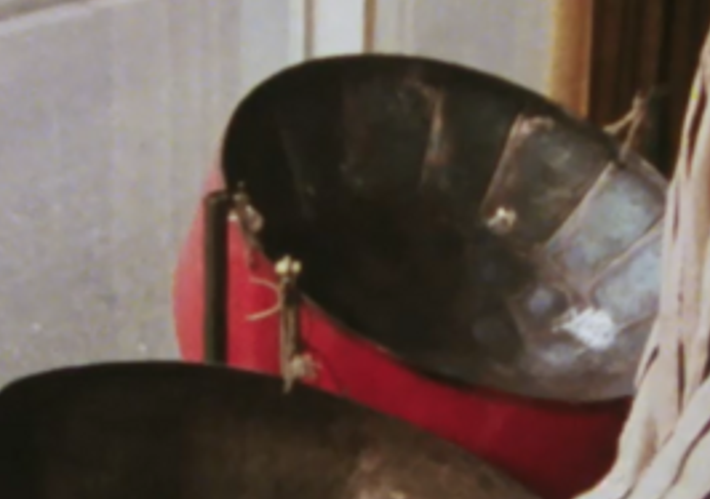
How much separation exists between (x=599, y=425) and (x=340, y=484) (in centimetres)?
23

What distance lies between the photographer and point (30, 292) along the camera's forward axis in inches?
102

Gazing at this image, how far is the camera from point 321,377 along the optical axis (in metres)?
1.33

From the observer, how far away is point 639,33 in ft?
9.09

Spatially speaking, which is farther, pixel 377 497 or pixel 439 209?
pixel 439 209

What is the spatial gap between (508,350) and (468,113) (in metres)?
0.26

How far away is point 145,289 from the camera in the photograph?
268 centimetres

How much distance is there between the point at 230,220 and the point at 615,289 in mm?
414

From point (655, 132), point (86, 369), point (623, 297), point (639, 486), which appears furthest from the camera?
point (655, 132)

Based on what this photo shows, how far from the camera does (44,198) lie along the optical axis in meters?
2.69

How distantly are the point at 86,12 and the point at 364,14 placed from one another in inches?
18.5

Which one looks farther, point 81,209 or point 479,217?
point 81,209

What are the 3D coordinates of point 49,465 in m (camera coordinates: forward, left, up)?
(1.09, 0.19, -0.14)

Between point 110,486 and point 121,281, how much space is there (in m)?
1.56

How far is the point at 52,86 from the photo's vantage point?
8.88 feet

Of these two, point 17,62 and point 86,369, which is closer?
point 86,369

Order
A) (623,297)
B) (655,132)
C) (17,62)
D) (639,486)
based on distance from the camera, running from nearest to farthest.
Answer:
(639,486) → (623,297) → (655,132) → (17,62)

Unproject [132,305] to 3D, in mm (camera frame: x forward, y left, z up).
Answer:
(2654, 347, -87)

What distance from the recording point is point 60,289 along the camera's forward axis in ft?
8.68

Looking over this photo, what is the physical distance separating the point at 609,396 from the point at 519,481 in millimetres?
174

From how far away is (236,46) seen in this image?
269 cm

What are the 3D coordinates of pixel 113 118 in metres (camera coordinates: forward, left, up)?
(2.73, 0.39, 0.21)

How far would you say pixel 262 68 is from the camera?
2.65 meters
